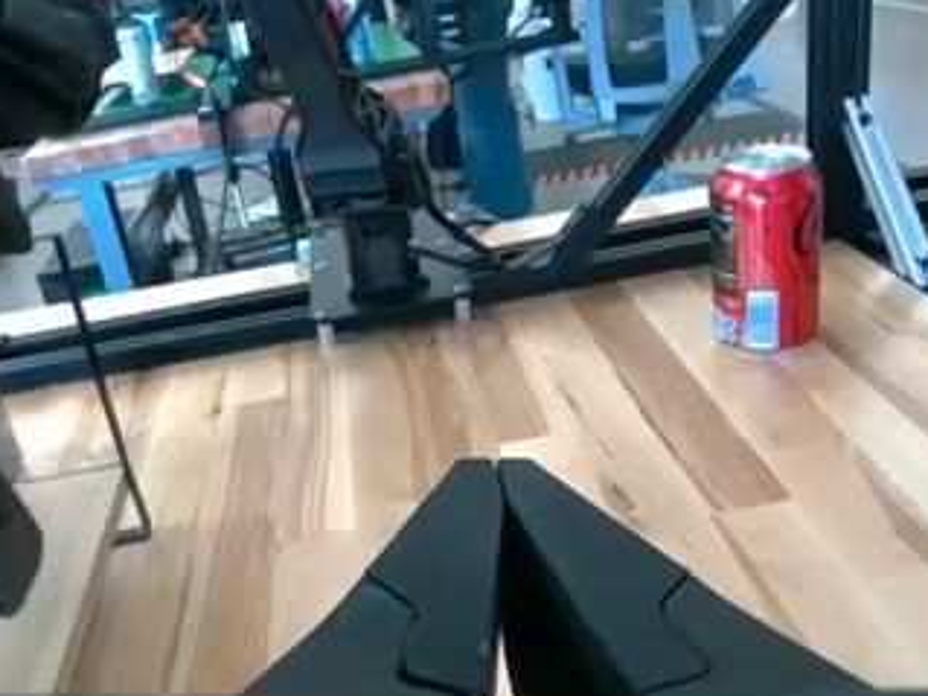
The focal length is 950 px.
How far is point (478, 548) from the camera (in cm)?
8.0
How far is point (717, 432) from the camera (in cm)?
53.4
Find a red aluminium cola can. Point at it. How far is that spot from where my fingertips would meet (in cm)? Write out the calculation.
Where the fingertips would meet: pixel (500, 505), depth ≈ 11.0 cm
Red aluminium cola can: pixel (766, 184), depth ≈ 55.7 cm
Forward = object depth - fingertip depth = 55.7 - 11.0 = 44.7 cm
Right of the fingertips ≈ 19.9 cm
Down from the fingertips ≈ -11.1 cm
Distance = sqrt(forward^2 + right^2 + down^2) = sqrt(44.7^2 + 19.9^2 + (-11.1)^2) = 50.2 cm
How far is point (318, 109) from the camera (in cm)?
63.3
